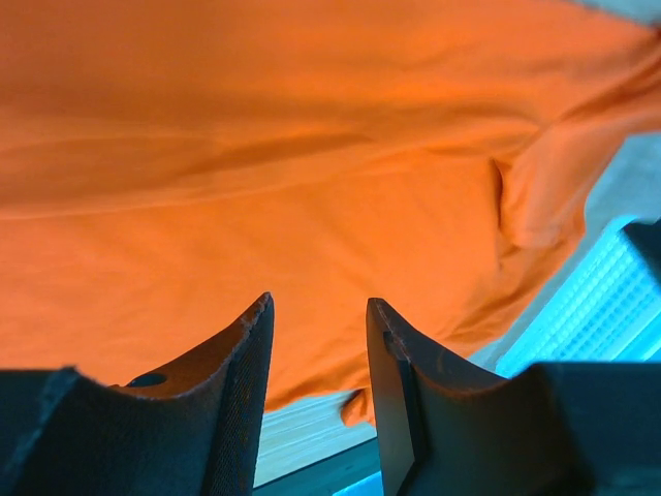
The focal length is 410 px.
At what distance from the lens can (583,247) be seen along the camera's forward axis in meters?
0.491

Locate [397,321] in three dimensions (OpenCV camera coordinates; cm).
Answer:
(1.8, 2.0, 11.2)

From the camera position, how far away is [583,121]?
0.942 ft

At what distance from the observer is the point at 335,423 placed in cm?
43.1

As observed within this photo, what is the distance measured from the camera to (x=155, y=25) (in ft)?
0.463

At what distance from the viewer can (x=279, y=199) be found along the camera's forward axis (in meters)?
0.216

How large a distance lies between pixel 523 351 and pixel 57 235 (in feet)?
1.914

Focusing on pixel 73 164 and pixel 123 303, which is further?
pixel 123 303

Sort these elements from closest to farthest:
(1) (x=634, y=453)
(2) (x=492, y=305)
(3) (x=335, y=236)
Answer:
(1) (x=634, y=453), (3) (x=335, y=236), (2) (x=492, y=305)

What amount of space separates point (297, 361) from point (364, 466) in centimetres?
33.0

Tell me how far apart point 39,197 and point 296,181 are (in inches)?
4.33

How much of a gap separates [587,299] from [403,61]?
0.452 m

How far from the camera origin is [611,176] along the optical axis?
41.7cm

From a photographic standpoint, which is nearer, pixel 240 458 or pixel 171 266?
pixel 240 458

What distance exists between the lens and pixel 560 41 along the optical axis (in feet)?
0.823

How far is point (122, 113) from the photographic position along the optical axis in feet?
0.495

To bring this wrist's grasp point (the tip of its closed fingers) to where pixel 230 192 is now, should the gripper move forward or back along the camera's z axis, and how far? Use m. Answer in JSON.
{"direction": "forward", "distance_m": 0.043}

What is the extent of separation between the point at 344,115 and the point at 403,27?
49 mm

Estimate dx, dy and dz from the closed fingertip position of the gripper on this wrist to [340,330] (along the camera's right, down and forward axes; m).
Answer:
(0.010, 0.045, 0.174)

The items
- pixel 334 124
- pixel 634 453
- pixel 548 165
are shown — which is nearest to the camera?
pixel 634 453

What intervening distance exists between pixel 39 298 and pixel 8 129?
79 millimetres

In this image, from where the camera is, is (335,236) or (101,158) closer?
(101,158)

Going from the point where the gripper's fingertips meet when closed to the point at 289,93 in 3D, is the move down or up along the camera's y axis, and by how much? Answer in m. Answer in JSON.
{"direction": "up", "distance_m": 0.088}

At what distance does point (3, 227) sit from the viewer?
0.156 meters

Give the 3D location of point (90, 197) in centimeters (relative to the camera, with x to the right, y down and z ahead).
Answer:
(-9.8, -2.1, 16.3)

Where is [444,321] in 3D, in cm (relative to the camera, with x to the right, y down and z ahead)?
(11.4, 7.2, 41.0)

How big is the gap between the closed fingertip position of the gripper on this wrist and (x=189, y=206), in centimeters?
8.6
